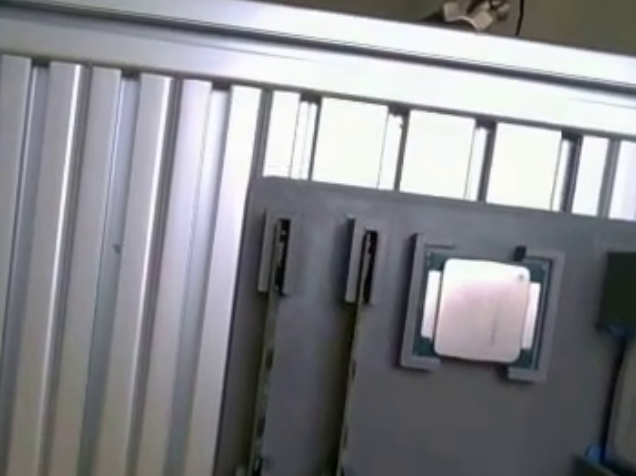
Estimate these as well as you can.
the grey holder @ x=486, y=440 depth (inches): 12
point x=126, y=364 depth (inches): 12
depth to point x=364, y=427 (inches): 12
true distance point x=284, y=440 to the grey holder @ x=486, y=440 (inches): 4
point x=242, y=82 z distance from camera (inches): 13
depth reading for point x=587, y=375 (inches): 13
point x=100, y=293 camera distance (inches): 13
